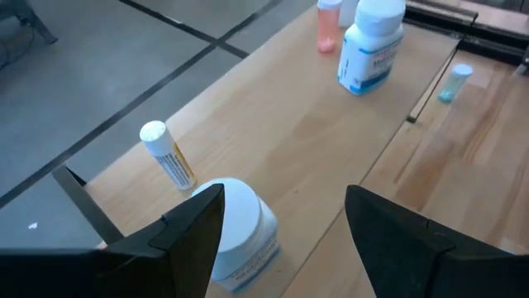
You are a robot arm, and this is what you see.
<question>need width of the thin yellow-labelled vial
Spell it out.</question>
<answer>sixteen millimetres</answer>
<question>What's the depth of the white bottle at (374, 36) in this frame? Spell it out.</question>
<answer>two hundred thirty-four millimetres</answer>
